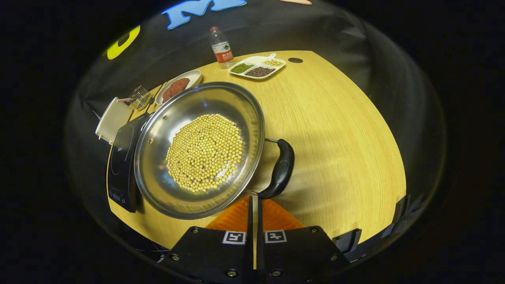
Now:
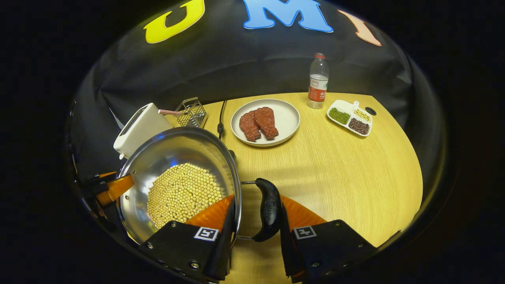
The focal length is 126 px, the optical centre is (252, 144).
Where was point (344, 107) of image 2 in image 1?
[255, 60]
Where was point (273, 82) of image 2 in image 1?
[197, 58]
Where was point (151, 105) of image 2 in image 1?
[115, 98]
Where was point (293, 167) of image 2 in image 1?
hidden
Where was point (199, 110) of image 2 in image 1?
[146, 93]
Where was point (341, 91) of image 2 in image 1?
[267, 50]
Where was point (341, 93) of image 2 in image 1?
[267, 52]
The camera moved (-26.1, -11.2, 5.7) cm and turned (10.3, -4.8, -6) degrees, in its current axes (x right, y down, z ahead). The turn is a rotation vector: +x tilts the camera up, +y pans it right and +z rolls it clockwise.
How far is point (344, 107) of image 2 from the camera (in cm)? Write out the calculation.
In image 1: (255, 60)
Lens distortion: too large to triangulate
Depth: about 35.2 cm
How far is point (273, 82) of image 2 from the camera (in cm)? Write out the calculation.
In image 1: (197, 58)
Lens distortion: too large to triangulate
Depth: about 45.4 cm
